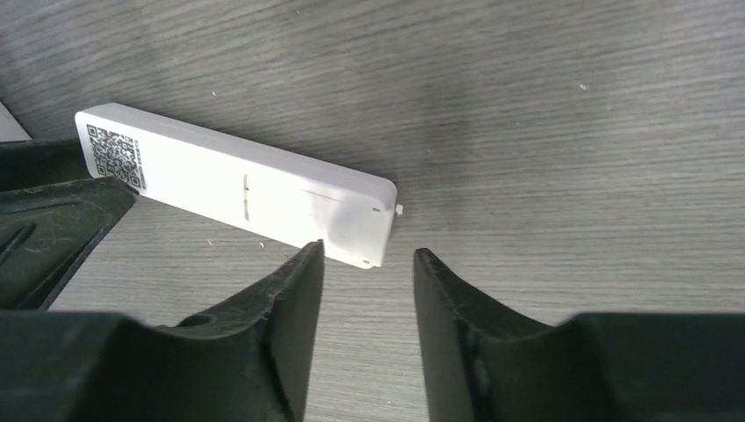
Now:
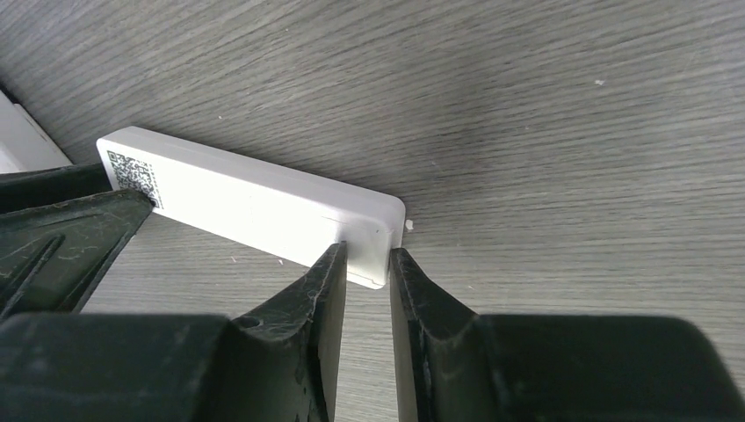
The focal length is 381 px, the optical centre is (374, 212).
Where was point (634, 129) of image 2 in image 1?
[608, 130]
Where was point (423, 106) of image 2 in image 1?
[424, 97]
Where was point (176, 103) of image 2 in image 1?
[165, 75]
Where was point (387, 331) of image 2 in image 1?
[367, 314]
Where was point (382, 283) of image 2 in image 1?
[376, 264]
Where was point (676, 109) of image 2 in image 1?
[642, 115]
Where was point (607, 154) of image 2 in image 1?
[584, 150]
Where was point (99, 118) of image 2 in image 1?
[70, 85]
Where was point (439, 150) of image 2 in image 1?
[436, 139]
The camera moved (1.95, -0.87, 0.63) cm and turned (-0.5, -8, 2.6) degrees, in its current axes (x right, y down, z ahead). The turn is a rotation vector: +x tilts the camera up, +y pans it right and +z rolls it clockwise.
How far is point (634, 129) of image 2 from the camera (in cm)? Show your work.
In image 1: (608, 130)
Lens distortion: small
Without the rotation = (608, 130) rotated by (0.5, 8, -2.6) degrees = (685, 105)
Shift in x = 685 - 634 = 51 px
Pixels from centre = 685 - 374 = 311 px
Depth = (focal length * move right - pixels from centre * move ahead) / shift = (381 * 1.95 - 311 * 0.63) / 51 = (742.95 - 195.93) / 51 = 547.02 / 51 = 10.7 cm
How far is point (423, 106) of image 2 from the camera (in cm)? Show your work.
In image 1: (424, 97)
Lens distortion: small
Without the rotation = (424, 97) rotated by (0.5, 8, -2.6) degrees = (474, 87)
Shift in x = 474 - 423 = 51 px
Pixels from centre = 474 - 374 = 100 px
Depth = (focal length * move right - pixels from centre * move ahead) / shift = (381 * 1.95 - 100 * 0.63) / 51 = (742.95 - 63) / 51 = 679.95 / 51 = 13.3 cm
